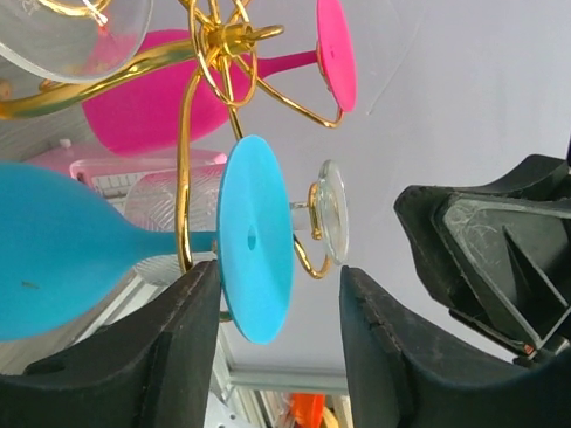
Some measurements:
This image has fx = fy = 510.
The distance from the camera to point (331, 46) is 12 in.
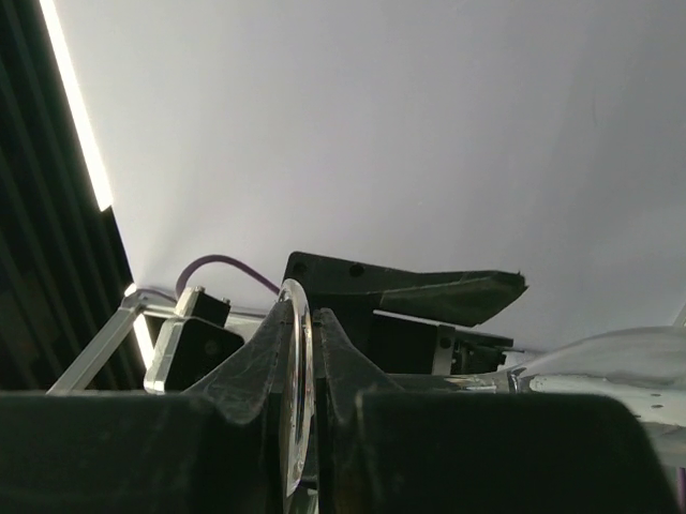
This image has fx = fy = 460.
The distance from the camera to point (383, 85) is 23 in.
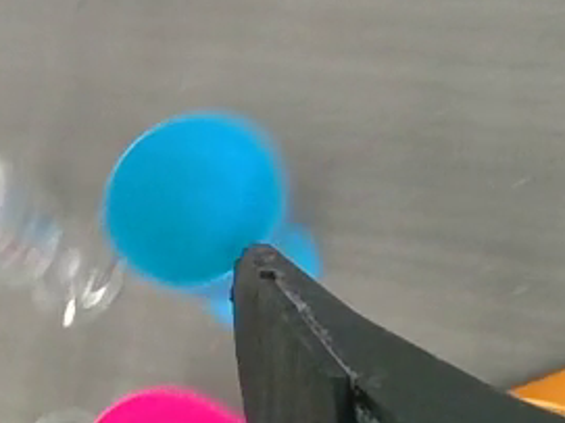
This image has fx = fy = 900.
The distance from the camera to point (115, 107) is 24 in.
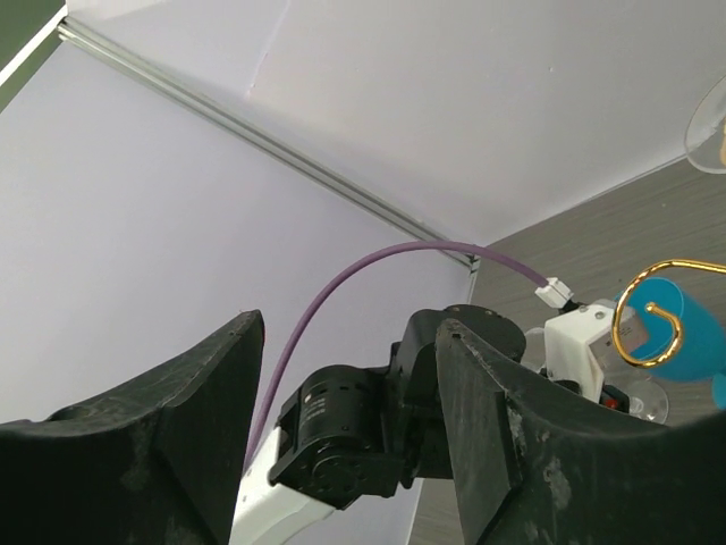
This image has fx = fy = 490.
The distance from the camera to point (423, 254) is 44 in.
